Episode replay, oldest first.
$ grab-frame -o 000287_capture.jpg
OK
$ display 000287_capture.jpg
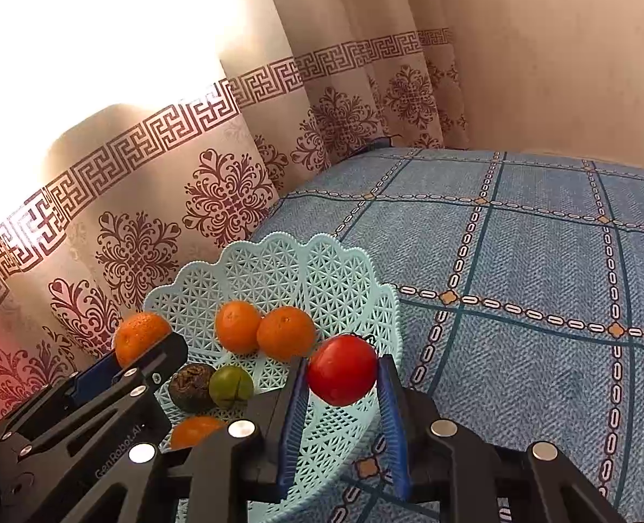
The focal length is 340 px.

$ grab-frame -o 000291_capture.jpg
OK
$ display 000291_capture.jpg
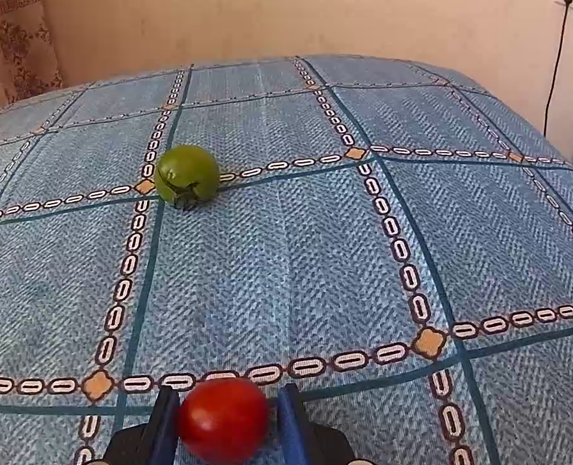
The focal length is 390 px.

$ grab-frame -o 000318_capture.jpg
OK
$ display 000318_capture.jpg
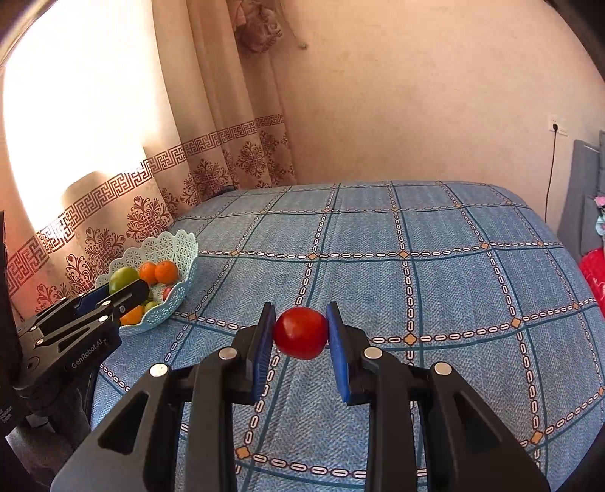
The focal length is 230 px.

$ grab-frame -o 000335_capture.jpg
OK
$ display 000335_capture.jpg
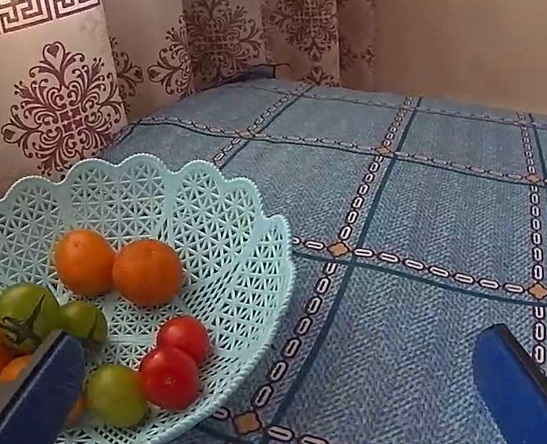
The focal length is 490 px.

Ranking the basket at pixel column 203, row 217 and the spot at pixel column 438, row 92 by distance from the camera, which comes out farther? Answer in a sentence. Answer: Of the basket at pixel column 203, row 217 and the spot at pixel column 438, row 92, the one sitting further away is the spot at pixel column 438, row 92.
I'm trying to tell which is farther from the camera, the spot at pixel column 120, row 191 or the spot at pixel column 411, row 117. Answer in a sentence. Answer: Between the spot at pixel column 120, row 191 and the spot at pixel column 411, row 117, the object deeper in the scene is the spot at pixel column 411, row 117.
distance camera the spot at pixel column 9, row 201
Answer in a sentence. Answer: The depth of the spot at pixel column 9, row 201 is 28.1 centimetres.
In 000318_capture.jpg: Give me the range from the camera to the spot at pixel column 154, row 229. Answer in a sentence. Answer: From where the picture was taken, the spot at pixel column 154, row 229 is about 48.0 centimetres away.
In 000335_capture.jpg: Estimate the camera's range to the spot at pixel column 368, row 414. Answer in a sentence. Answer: The scene depth at the spot at pixel column 368, row 414 is 20.5 centimetres.
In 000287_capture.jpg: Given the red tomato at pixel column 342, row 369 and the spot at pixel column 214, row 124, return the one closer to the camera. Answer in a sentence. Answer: When the red tomato at pixel column 342, row 369 and the spot at pixel column 214, row 124 are compared by distance to the camera, the closer is the red tomato at pixel column 342, row 369.
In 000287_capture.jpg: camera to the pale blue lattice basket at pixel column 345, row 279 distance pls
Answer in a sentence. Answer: Seen from the camera, the pale blue lattice basket at pixel column 345, row 279 lies at a depth of 22.3 centimetres.
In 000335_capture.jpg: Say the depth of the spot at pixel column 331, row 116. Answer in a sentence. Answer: The spot at pixel column 331, row 116 sits 46.5 centimetres from the camera.
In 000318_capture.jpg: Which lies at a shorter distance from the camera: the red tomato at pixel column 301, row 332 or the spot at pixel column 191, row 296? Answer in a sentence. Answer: Depth-wise, of the red tomato at pixel column 301, row 332 and the spot at pixel column 191, row 296, the nearer is the red tomato at pixel column 301, row 332.
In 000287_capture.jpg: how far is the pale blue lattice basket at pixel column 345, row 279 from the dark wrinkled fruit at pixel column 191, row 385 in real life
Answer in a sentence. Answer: A straight line from the dark wrinkled fruit at pixel column 191, row 385 to the pale blue lattice basket at pixel column 345, row 279 would be 12.8 centimetres long.
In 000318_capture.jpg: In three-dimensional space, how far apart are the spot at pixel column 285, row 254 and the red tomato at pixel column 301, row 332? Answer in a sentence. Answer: The distance from the spot at pixel column 285, row 254 to the red tomato at pixel column 301, row 332 is 23.8 centimetres.
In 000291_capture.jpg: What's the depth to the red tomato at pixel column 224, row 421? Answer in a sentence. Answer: The scene depth at the red tomato at pixel column 224, row 421 is 9.8 centimetres.
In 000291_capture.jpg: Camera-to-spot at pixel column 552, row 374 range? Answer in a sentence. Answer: The scene depth at the spot at pixel column 552, row 374 is 12.1 centimetres.
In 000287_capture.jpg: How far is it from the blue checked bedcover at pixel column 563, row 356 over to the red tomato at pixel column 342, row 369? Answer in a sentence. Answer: In the real scene, the blue checked bedcover at pixel column 563, row 356 and the red tomato at pixel column 342, row 369 are separated by 15.0 centimetres, point to point.
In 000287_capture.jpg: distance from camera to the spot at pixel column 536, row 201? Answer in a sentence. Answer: The distance from the camera to the spot at pixel column 536, row 201 comes out to 27.6 centimetres.
